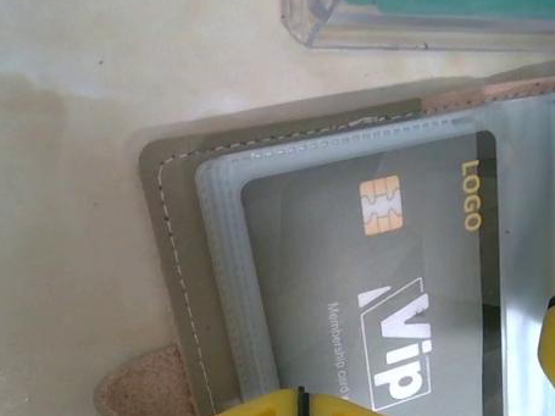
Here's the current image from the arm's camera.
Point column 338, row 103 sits 99 millimetres from the camera.
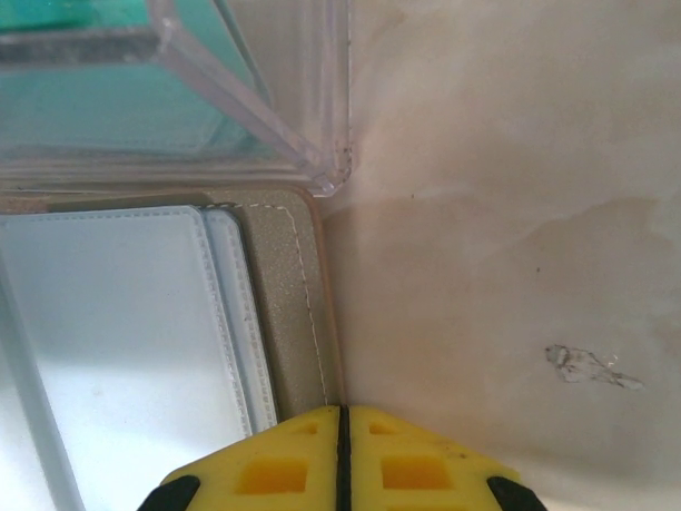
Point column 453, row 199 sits 75 millimetres from the camera.
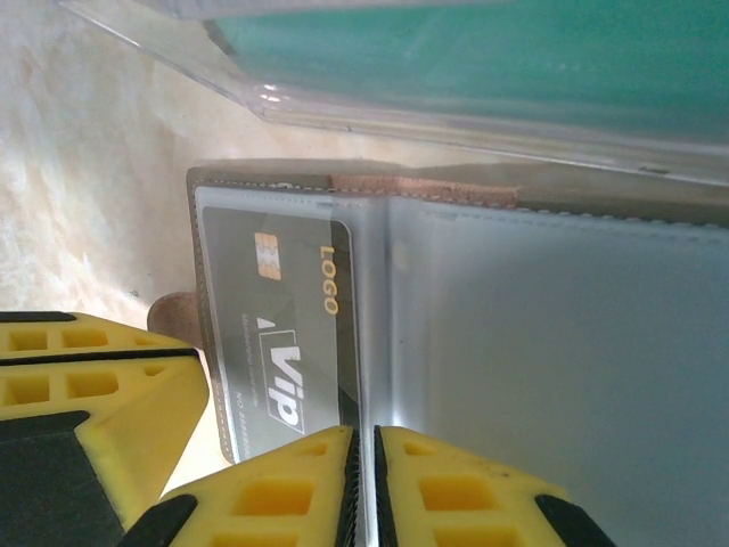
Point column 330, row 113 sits 97 millimetres from the camera.
